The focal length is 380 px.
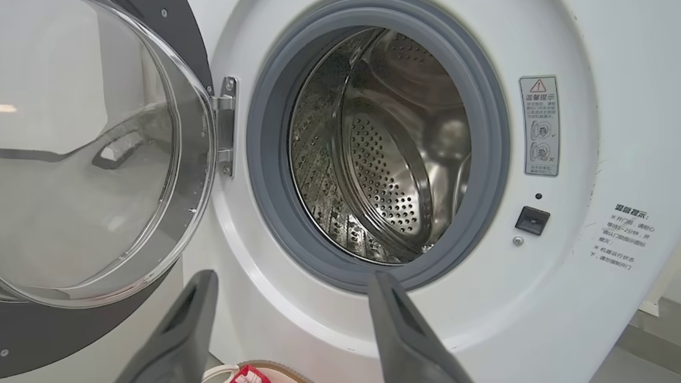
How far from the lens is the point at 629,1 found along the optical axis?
0.289 meters

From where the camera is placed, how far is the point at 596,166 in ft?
1.050

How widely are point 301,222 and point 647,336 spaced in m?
0.982

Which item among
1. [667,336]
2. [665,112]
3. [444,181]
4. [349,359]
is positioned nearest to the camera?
[665,112]

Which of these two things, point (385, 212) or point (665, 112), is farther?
point (385, 212)

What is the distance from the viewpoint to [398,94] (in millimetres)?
748

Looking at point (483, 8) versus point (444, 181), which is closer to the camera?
point (483, 8)

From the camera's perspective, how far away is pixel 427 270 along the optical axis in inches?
16.69

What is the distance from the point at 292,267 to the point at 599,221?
1.168 feet

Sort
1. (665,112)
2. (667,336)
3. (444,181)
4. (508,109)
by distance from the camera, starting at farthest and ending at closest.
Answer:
1. (667,336)
2. (444,181)
3. (508,109)
4. (665,112)

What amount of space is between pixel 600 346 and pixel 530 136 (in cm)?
18.6

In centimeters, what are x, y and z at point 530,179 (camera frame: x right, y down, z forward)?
(16.4, -1.0, 36.1)

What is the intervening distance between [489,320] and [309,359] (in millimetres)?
255

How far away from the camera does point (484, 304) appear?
401 mm

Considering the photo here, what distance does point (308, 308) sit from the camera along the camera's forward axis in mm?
534

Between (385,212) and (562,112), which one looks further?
(385,212)

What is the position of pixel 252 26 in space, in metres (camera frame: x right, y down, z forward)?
(-0.112, -0.209, 0.482)

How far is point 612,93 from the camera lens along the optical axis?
0.305 meters

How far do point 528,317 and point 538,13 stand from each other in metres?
0.256

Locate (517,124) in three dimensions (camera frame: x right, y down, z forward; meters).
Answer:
(0.151, -0.057, 0.357)

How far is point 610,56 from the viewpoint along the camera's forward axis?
11.87 inches

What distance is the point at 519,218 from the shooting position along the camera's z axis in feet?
1.214

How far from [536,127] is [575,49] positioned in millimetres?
64
